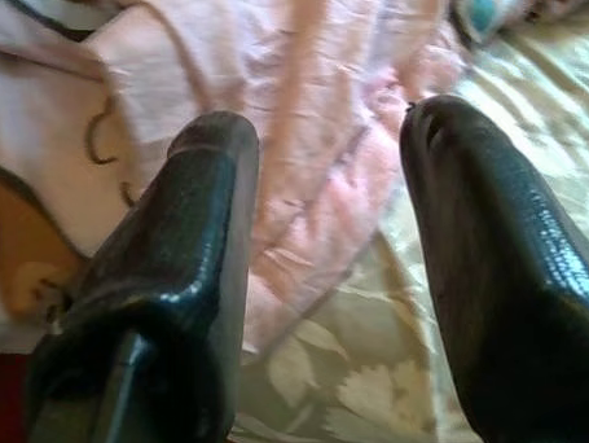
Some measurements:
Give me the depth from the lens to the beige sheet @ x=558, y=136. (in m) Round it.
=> 0.38
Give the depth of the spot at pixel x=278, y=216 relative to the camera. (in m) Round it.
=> 0.33
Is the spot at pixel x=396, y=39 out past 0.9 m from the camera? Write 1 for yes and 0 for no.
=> 0
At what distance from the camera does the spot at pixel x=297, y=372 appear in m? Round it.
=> 0.34
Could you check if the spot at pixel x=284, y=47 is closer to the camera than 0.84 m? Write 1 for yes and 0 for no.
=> 1
